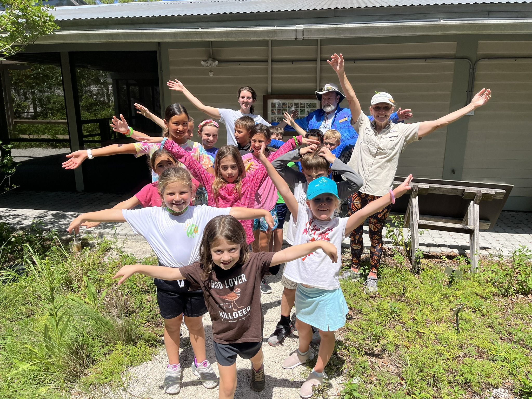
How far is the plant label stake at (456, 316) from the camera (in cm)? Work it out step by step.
Opposite edges: (464, 303), (458, 332)
True size ≈ 23.7 cm
Size in the image = sqrt((464 - 458)^2 + (332 - 303)^2) = 30 px
Focal length ≈ 350 px
Depth = focal length * true size / size in the image = 350 * 23.7 / 30 = 276.5 cm
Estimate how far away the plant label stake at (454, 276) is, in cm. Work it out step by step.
Opposite edges: (449, 267), (449, 287)
True size ≈ 21.8 cm
Size in the image = 287 - 267 = 20 px
Depth = focal length * true size / size in the image = 350 * 21.8 / 20 = 381.5 cm
